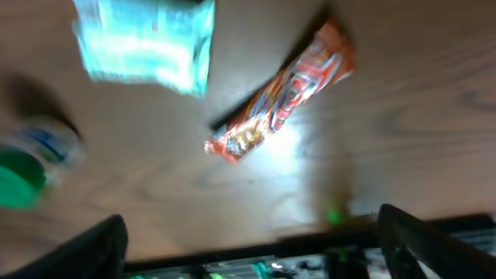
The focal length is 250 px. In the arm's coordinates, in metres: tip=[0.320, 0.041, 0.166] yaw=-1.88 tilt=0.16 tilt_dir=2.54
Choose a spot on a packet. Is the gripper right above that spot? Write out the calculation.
Packet: at (148, 42)
Where the gripper would land: (255, 73)
Error right in the image ≈ -0.088 m
Error up in the image ≈ 0.035 m
Image right, in the arm's axes = (cos(yaw), sin(yaw)) = (cos(-1.88), sin(-1.88)) = (-0.304, -0.953)
Image up, in the arm's axes = (-sin(yaw), cos(yaw)) = (0.953, -0.304)
Move = error right · image right + error up · image up = -0.088 · (-0.304, -0.953) + 0.035 · (0.953, -0.304) = (0.060, 0.073) m
New position = tip + move = (0.320, 0.041) + (0.060, 0.073) = (0.380, 0.114) m
Length of the move = √(0.060² + 0.073²) = 0.094 m
Lined up (within 0.02 m)? 0.094 ≥ 0.02, so no
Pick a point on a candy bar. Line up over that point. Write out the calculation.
Candy bar: at (283, 93)
Where the gripper would land: (255, 73)
Error right in the image ≈ 0.026 m
Error up in the image ≈ -0.010 m
Image right, in the arm's axes = (cos(yaw), sin(yaw)) = (cos(-1.88), sin(-1.88)) = (-0.304, -0.953)
Image up, in the arm's axes = (-sin(yaw), cos(yaw)) = (0.953, -0.304)
Move = error right · image right + error up · image up = 0.026 · (-0.304, -0.953) + (-0.010) · (0.953, -0.304) = (-0.017, -0.022) m
New position = tip + move = (0.320, 0.041) + (-0.017, -0.022) = (0.303, 0.019) m
Length of the move = √((-0.017)² + (-0.022)²) = 0.028 m
Lined up to begin with (within 0.02 m)? 0.028 ≥ 0.02, so no
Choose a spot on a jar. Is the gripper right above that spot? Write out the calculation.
Jar: at (19, 174)
Where the gripper would land: (255, 73)
Error right in the image ≈ -0.220 m
Error up in the image ≈ -0.077 m
Image right, in the arm's axes = (cos(yaw), sin(yaw)) = (cos(-1.88), sin(-1.88)) = (-0.304, -0.953)
Image up, in the arm's axes = (-sin(yaw), cos(yaw)) = (0.953, -0.304)
Move = error right · image right + error up · image up = -0.220 · (-0.304, -0.953) + (-0.077) · (0.953, -0.304) = (-0.007, 0.233) m
New position = tip + move = (0.320, 0.041) + (-0.007, 0.233) = (0.313, 0.274) m
Length of the move = √((-0.007)² + 0.233²) = 0.233 m
Lined up (within 0.02 m)? 0.233 ≥ 0.02, so no
